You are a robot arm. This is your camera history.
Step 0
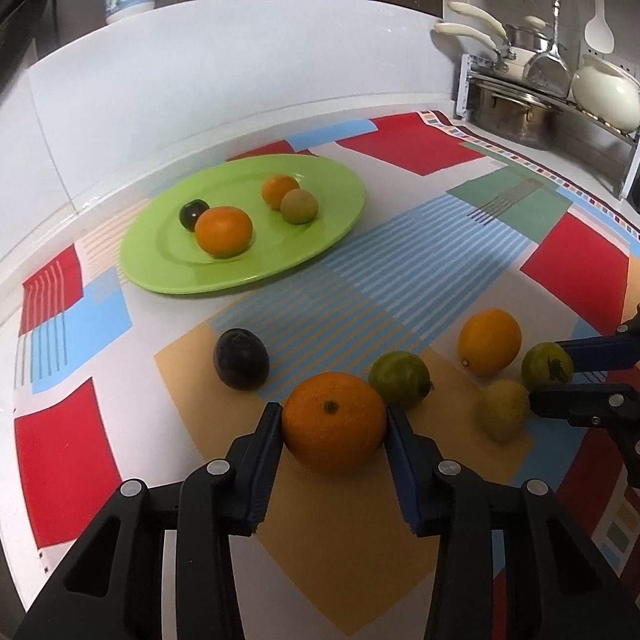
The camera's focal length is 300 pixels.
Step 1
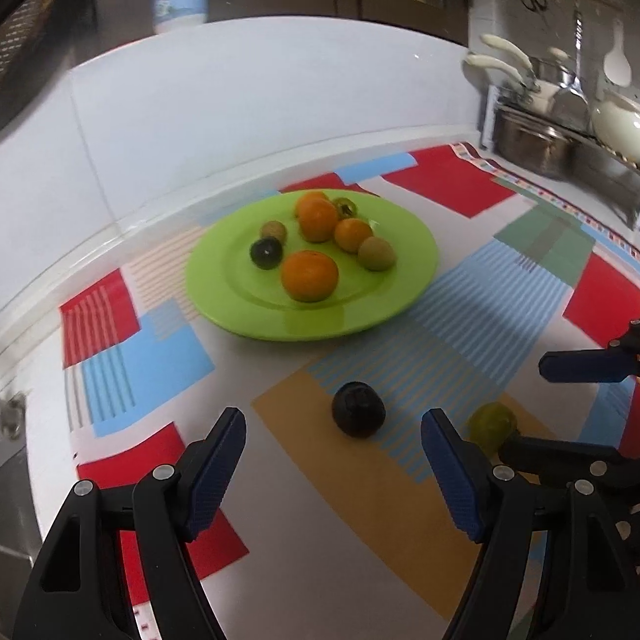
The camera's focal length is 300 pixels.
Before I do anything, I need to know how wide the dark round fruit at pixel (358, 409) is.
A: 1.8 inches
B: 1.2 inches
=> B
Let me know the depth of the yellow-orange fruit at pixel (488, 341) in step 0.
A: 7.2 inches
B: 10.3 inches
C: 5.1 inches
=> C
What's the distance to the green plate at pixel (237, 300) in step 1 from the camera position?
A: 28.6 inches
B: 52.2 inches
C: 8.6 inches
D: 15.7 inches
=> C
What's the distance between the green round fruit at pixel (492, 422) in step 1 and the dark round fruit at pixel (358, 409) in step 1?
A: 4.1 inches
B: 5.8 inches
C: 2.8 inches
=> C
